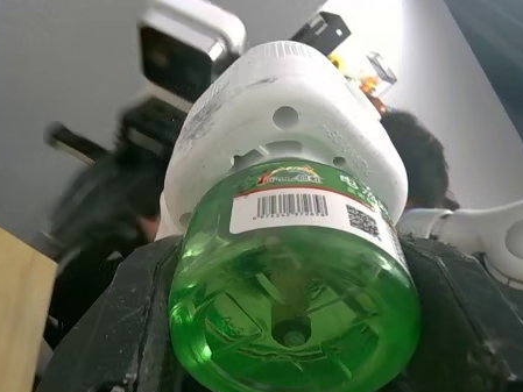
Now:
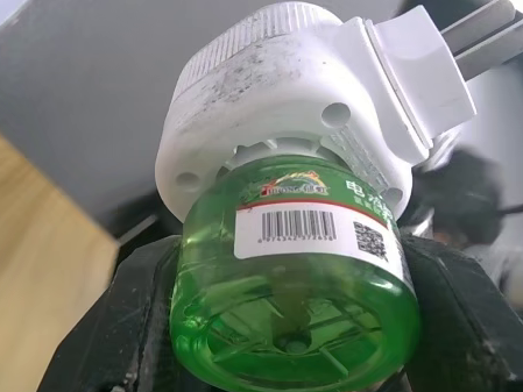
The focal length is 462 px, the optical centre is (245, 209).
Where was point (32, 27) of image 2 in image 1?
out of view
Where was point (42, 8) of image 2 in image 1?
out of view
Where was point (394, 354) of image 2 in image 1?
on the gripper
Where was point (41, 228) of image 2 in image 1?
out of view
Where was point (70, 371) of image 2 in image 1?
on the gripper
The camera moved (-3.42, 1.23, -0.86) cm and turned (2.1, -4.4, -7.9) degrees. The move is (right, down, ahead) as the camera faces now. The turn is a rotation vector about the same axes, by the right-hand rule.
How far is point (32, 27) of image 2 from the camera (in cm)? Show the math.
In image 1: out of view, so can't triangulate
Depth ≈ 68.7 cm
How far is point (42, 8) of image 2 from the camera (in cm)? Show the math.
In image 1: out of view, so can't triangulate
Depth ≈ 67.4 cm
